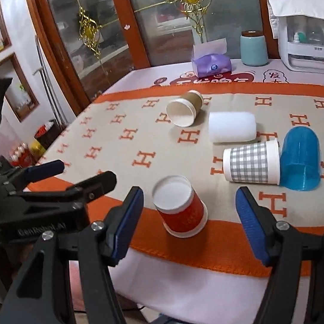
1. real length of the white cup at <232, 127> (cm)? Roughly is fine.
around 9cm
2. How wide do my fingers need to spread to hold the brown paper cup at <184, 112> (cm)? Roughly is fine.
7cm
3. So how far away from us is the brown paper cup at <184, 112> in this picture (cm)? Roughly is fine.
The depth is 42cm.
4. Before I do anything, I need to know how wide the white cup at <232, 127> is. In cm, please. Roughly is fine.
Probably around 6cm.
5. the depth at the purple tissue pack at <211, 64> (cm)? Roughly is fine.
It's 62cm away.
